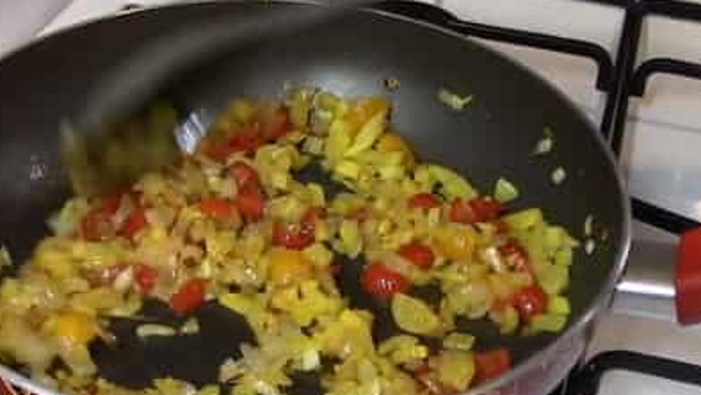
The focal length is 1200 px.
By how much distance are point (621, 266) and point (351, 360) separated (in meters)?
0.15

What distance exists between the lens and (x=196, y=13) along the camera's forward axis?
0.72 meters

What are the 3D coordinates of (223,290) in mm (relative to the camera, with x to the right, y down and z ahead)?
(-68, 50, 647)

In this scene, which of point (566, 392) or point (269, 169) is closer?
point (566, 392)

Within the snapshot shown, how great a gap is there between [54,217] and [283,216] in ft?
0.43

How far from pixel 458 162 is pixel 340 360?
190 millimetres

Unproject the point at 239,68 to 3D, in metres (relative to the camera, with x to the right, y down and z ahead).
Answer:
(-0.07, -0.08, 0.76)

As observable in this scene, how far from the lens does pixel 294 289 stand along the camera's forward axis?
24.9 inches

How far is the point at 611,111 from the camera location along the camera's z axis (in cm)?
72

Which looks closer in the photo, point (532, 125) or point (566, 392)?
point (566, 392)

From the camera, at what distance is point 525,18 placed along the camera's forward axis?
849 mm

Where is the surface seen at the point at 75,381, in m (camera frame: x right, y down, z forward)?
(-0.13, 0.09, 0.57)

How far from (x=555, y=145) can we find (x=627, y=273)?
0.17 m

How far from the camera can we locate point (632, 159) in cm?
75

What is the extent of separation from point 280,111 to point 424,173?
100mm

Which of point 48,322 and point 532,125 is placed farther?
point 532,125

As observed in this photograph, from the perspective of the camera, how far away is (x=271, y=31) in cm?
56

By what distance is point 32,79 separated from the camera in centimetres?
69

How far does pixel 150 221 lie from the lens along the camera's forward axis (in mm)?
662

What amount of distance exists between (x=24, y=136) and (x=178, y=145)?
9cm

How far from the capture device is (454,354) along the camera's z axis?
60cm
